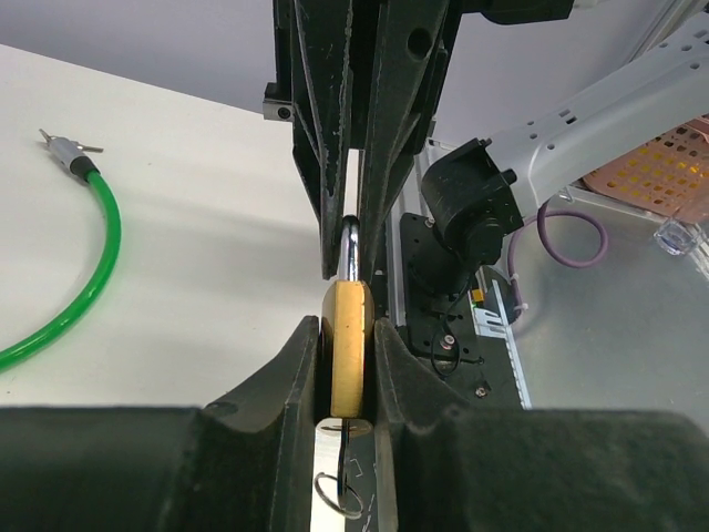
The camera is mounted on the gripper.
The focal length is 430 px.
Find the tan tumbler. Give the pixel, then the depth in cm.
no tan tumbler in this image
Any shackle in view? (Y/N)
Y
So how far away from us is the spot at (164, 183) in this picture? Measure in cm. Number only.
46.1
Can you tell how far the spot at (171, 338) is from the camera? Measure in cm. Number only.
34.4
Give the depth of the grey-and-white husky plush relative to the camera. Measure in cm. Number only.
no grey-and-white husky plush in view
